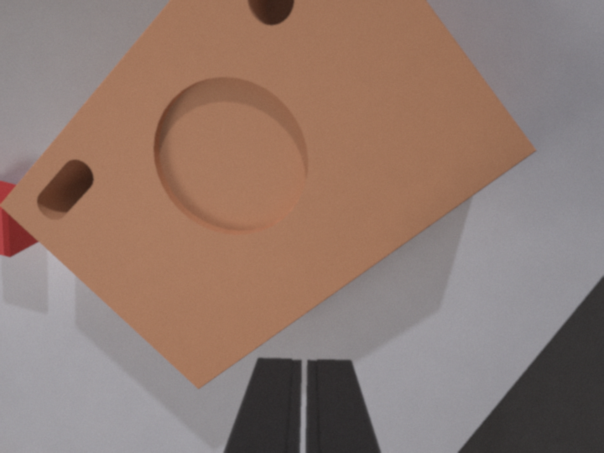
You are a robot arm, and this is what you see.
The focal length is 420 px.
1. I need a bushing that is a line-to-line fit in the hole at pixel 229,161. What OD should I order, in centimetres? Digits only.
5
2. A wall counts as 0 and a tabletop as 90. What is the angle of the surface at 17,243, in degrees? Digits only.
0
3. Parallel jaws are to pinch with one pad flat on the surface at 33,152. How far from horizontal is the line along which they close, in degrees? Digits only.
90
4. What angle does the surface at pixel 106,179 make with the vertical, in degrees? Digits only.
90
